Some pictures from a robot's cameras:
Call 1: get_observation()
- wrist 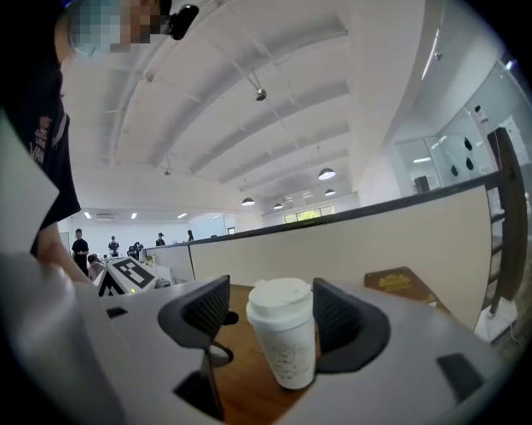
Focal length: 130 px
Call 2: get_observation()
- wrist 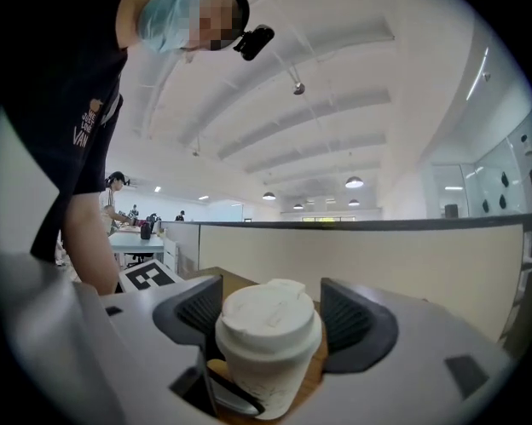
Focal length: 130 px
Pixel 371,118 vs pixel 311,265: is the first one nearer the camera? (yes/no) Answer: no
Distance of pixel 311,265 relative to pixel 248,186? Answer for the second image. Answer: approximately 5.57 metres
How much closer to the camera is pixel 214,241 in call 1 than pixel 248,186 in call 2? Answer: 4.95 metres
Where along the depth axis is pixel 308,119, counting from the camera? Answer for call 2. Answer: approximately 2.69 metres
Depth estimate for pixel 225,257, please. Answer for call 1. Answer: approximately 0.72 metres
